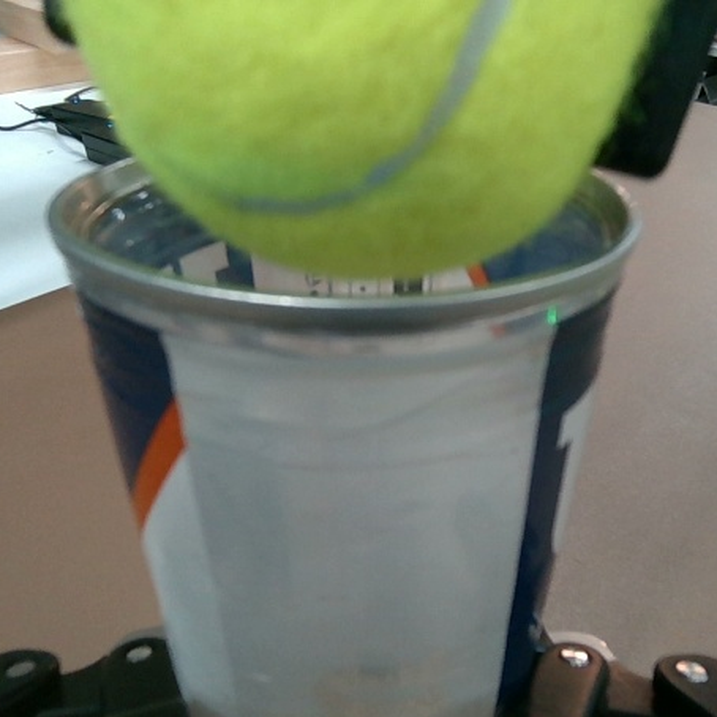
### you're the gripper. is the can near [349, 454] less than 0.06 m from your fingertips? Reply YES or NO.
NO

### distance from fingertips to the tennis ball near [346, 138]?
Around 13.1 cm

